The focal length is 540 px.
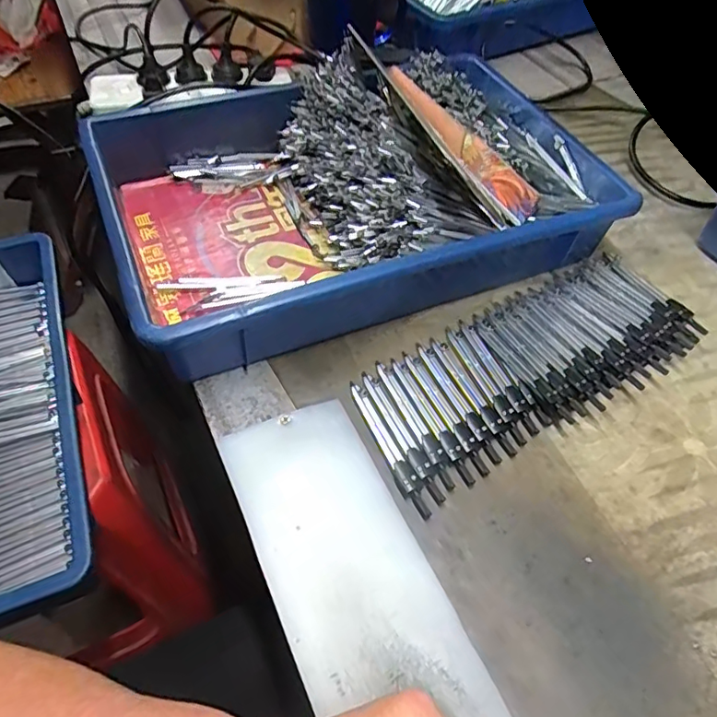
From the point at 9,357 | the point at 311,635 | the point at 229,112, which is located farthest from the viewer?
the point at 9,357

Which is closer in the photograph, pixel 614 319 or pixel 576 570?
pixel 576 570

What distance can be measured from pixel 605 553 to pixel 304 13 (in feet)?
2.27

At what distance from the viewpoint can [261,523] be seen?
343 mm

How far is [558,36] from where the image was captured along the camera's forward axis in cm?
74.9

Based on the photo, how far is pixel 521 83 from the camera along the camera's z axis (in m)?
0.69

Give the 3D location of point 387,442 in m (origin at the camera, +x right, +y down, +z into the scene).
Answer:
(0.021, 0.060, 0.386)

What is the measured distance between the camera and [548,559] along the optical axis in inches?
13.80

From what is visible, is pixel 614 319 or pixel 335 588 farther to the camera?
pixel 614 319

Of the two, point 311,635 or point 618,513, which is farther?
point 618,513

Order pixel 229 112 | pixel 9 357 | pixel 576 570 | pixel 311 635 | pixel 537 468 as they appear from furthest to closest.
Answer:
pixel 9 357, pixel 229 112, pixel 537 468, pixel 576 570, pixel 311 635

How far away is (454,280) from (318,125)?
20.3 centimetres

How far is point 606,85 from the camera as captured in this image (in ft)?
2.29

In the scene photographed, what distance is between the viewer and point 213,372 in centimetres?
41.2

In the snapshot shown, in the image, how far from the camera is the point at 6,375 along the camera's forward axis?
22.66 inches

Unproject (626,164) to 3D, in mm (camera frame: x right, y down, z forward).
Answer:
(295, -214, 599)

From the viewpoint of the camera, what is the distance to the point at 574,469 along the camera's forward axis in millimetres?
391

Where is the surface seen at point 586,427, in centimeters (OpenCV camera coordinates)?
(17.2, 5.2, 41.1)

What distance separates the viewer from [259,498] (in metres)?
0.35

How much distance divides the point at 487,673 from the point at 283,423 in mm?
202

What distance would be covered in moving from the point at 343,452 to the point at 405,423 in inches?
2.05

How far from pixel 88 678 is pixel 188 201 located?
1.383 ft

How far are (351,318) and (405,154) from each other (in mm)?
144
